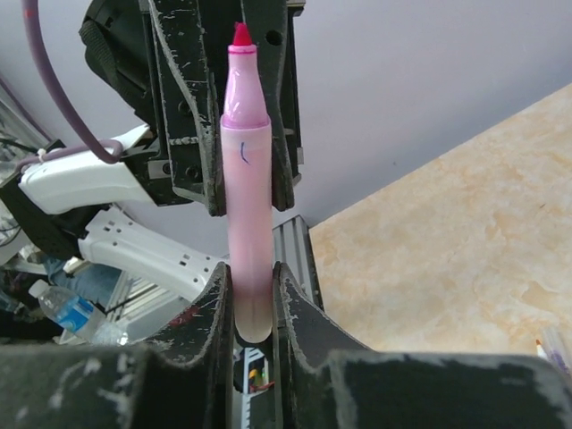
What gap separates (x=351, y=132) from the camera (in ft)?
2.34

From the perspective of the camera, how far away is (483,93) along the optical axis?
682 millimetres

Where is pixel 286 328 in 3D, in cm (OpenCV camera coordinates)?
(0.0, 2.6, 8.7)

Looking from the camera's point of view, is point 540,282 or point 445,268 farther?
point 445,268

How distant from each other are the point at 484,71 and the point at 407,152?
178 mm

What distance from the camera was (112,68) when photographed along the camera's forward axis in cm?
24.4

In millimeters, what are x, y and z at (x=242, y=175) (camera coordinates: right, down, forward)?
(-12, -10, 103)

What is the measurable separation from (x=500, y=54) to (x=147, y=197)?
616 millimetres

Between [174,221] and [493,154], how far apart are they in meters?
0.60

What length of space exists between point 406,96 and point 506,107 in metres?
0.18

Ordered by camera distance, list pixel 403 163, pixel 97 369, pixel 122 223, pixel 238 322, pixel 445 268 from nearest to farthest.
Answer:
pixel 97 369, pixel 238 322, pixel 122 223, pixel 445 268, pixel 403 163

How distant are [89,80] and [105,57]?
1.467ft

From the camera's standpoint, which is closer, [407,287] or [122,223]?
[122,223]

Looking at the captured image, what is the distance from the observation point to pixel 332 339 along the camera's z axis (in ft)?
0.26

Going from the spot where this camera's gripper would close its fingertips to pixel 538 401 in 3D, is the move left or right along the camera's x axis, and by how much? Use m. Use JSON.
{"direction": "right", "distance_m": 0.032}

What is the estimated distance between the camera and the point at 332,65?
25.52 inches

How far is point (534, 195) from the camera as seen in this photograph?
0.51 m

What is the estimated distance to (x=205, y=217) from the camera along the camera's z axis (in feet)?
2.61

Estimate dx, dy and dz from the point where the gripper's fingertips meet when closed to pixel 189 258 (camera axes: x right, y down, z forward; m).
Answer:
(-0.110, 0.034, 0.328)

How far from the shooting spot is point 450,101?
2.253 ft

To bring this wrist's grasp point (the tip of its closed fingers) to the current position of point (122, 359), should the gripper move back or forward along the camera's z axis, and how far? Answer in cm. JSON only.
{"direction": "back", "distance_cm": 11.5}

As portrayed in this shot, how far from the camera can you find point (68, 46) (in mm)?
590

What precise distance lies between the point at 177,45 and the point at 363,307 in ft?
1.50

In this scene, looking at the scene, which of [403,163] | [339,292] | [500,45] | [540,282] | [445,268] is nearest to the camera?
[540,282]

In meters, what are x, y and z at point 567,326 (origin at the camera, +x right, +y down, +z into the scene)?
(0.272, 0.109, 0.383)

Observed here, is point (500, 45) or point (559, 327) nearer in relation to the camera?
point (559, 327)

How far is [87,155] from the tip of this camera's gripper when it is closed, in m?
0.30
